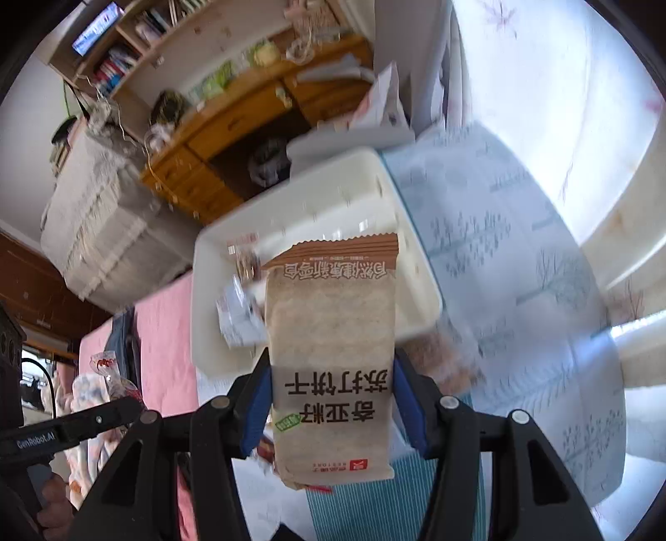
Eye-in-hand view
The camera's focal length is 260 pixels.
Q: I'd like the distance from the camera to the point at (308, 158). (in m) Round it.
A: 0.40
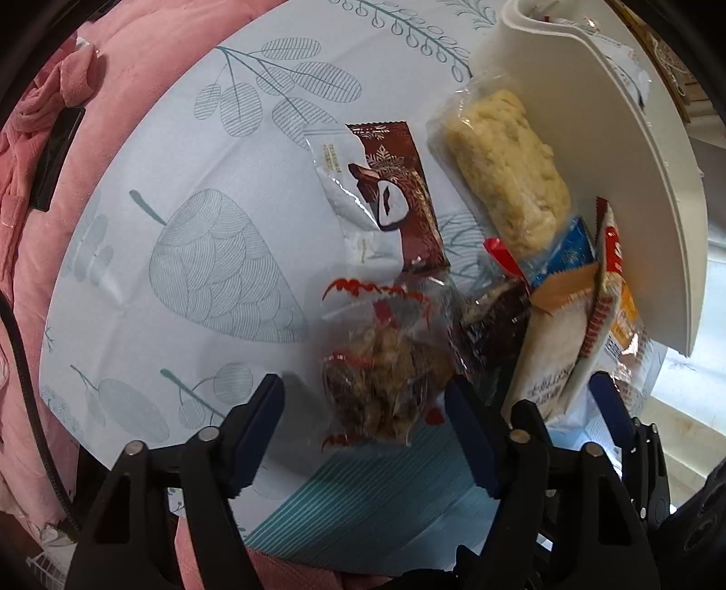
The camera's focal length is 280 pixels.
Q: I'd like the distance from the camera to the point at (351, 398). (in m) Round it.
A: 0.11
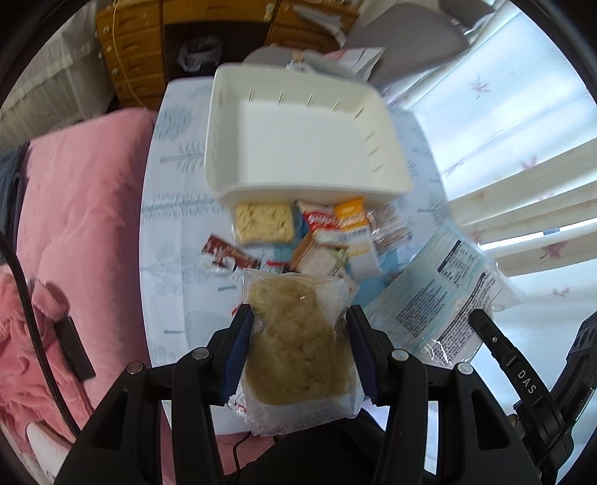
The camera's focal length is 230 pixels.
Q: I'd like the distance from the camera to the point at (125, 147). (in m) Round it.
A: 0.40
